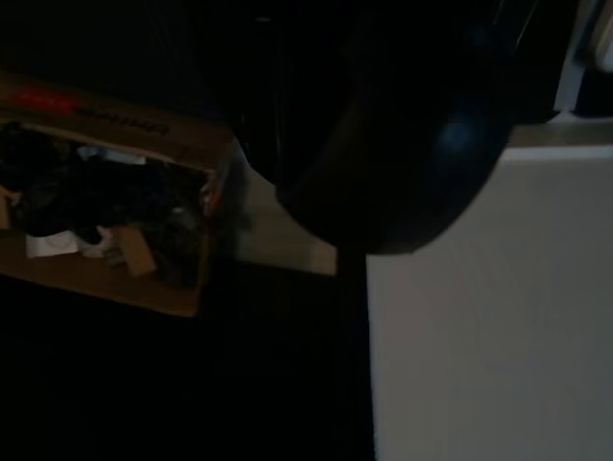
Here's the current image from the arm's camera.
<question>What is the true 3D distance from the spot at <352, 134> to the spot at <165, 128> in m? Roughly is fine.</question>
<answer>0.69m</answer>
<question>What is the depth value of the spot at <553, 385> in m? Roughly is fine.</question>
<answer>0.40m</answer>
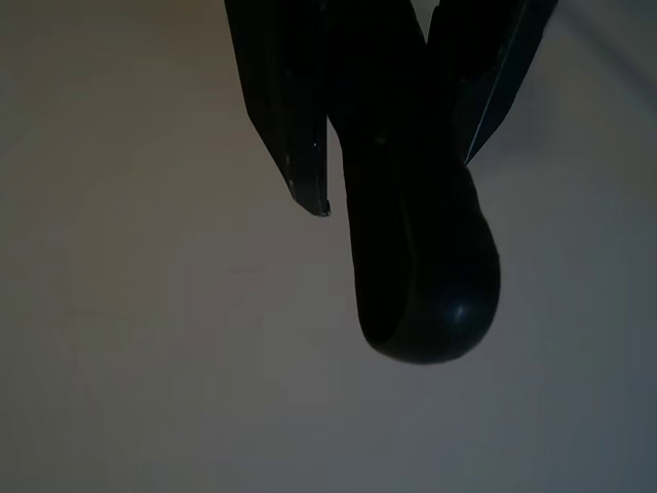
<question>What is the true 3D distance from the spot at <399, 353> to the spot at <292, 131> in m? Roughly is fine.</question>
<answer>0.04m</answer>
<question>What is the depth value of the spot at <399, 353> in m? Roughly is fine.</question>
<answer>0.06m</answer>
